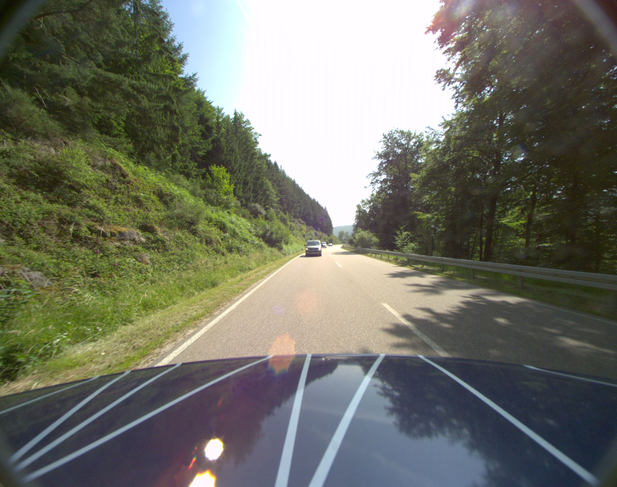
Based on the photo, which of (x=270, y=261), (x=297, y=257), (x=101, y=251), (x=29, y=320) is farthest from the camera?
(x=297, y=257)

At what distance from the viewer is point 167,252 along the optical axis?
11115 mm

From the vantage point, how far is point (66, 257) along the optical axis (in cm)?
719

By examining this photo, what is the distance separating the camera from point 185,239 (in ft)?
46.9

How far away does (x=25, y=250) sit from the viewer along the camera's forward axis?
6.39m

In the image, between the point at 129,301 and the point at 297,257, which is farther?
the point at 297,257

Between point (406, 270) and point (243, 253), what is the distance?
45.1 ft

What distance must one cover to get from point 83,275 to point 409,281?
10.9 meters

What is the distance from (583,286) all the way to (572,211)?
8.65 meters

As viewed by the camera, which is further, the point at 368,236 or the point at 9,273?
the point at 368,236

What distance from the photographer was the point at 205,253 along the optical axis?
1501cm

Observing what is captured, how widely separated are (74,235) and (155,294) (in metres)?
4.16

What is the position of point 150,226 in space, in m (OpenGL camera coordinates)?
(-8.51, 1.04, -11.57)

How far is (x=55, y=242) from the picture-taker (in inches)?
288

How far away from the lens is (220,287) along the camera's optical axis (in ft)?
29.9

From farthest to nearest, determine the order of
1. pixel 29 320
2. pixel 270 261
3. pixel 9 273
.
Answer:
pixel 270 261 > pixel 9 273 > pixel 29 320

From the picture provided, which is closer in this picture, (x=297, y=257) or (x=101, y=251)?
(x=101, y=251)

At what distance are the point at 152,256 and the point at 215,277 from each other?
3.08 meters

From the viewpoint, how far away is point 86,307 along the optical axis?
4380mm

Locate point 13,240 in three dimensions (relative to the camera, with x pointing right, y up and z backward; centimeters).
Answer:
(-848, 15, -621)

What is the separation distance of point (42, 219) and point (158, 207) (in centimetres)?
711

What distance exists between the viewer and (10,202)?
22.8ft

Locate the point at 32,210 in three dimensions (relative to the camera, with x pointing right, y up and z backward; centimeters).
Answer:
(-934, 120, -731)
